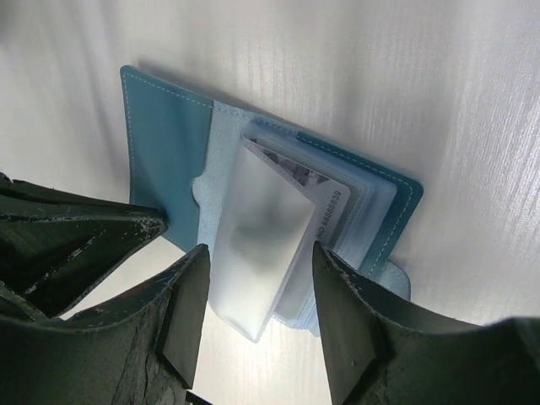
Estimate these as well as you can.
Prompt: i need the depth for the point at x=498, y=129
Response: 4.5 in.

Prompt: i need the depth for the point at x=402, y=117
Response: 5.0 in.

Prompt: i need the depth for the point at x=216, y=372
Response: 10.2 in.

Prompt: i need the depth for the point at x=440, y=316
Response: 2.9 in.

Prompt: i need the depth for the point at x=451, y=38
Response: 4.4 in.

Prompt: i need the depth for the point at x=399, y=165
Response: 5.3 in.

